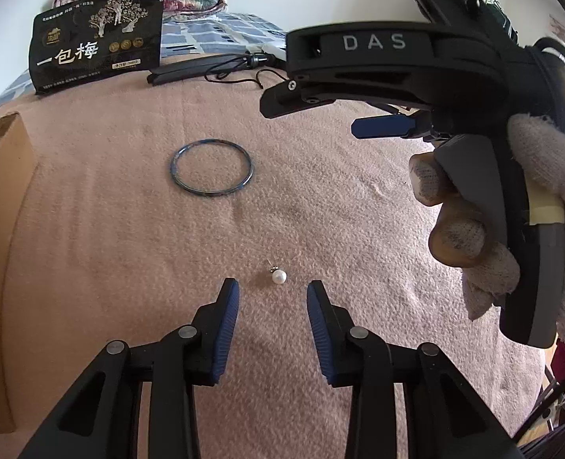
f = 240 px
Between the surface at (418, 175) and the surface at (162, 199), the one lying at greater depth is the surface at (162, 199).
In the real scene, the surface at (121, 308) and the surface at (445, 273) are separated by twenty-six centimetres, point to point.
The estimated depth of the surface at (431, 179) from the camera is eleven centimetres.
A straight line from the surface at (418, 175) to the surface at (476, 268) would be six centimetres long.
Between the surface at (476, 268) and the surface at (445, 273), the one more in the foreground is the surface at (476, 268).
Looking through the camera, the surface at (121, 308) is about eleven centimetres away.
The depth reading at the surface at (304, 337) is thirteen centimetres.
